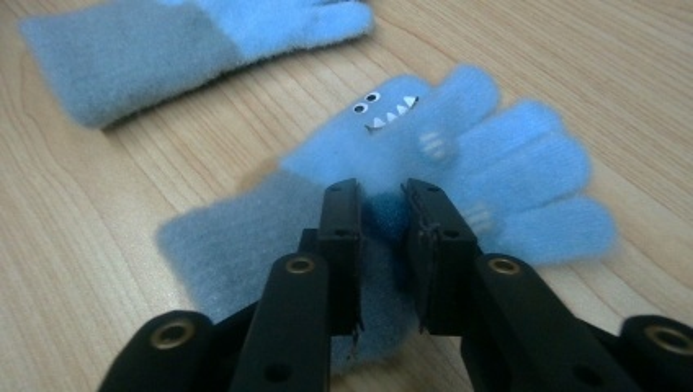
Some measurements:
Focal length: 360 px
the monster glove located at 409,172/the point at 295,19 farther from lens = point at 295,19
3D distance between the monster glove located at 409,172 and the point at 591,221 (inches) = 2.3
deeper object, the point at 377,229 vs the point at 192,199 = point at 192,199
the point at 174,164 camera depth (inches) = 5.0
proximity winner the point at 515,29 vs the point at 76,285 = point at 76,285
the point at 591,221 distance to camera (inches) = 4.2
